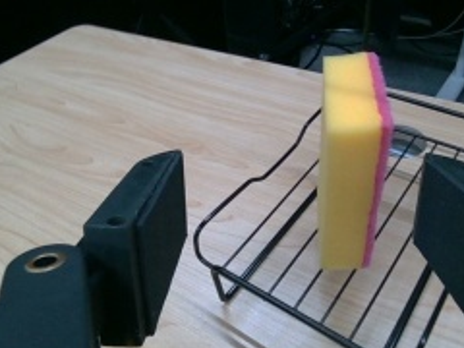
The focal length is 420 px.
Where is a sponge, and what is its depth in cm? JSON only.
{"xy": [356, 113], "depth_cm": 19.2}
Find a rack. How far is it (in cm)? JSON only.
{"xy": [347, 304], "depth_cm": 27.6}
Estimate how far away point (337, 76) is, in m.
0.218
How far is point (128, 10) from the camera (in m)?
1.412
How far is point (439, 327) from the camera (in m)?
0.259
